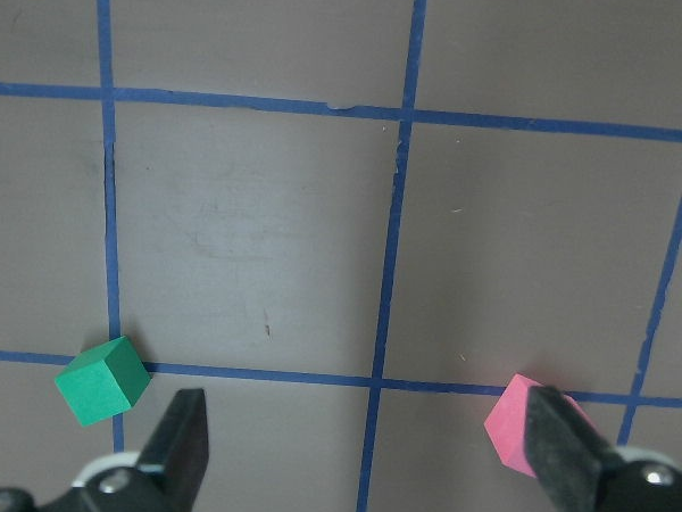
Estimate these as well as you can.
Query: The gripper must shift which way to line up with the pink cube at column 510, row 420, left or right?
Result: right
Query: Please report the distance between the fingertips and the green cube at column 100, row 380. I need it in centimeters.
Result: around 34 centimeters
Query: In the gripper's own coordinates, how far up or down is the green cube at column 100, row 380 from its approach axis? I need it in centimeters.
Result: 11 centimeters down
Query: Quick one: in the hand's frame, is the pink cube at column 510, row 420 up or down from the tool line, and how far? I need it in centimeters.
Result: 15 centimeters down
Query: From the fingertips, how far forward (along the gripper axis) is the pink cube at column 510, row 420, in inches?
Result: around 11 inches
